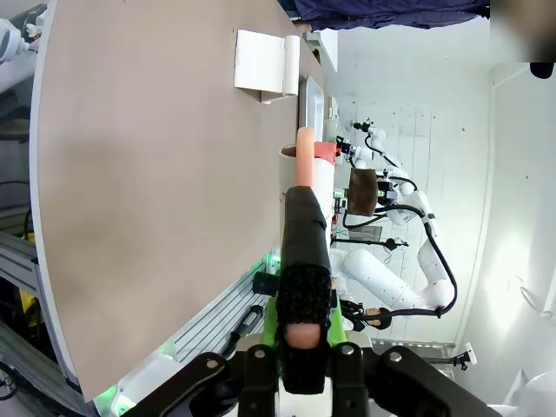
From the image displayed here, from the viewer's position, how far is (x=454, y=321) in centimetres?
365.3

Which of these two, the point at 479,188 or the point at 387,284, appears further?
the point at 479,188

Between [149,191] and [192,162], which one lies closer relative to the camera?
[149,191]

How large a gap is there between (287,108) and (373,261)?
0.646m

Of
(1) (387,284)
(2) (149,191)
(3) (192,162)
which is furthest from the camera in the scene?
(1) (387,284)

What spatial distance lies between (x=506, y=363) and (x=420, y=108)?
3.000 meters

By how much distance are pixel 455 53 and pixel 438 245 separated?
3.190 metres

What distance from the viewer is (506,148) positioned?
274.1 cm

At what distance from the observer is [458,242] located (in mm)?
3499

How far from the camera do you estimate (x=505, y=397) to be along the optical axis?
1.948 m

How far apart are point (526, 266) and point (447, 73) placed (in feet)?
8.039

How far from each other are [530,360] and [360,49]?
3869mm

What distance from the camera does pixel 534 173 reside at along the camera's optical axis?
6.945 ft

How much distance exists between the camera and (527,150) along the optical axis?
7.354 ft

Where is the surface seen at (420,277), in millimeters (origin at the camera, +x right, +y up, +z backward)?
(1826, -829, -3742)

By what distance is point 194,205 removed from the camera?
1.327 feet

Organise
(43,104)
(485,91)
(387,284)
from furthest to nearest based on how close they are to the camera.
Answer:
1. (485,91)
2. (387,284)
3. (43,104)

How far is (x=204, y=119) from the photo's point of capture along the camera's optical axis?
40.7 centimetres

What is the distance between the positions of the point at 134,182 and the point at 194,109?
0.458 ft

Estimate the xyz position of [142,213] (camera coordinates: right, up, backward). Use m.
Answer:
(-0.141, 0.000, -0.306)

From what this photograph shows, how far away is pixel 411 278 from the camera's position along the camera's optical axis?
378.5cm

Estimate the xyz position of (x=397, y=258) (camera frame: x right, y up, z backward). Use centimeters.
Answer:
(151.6, -57.5, -380.6)

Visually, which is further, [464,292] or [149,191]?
[464,292]
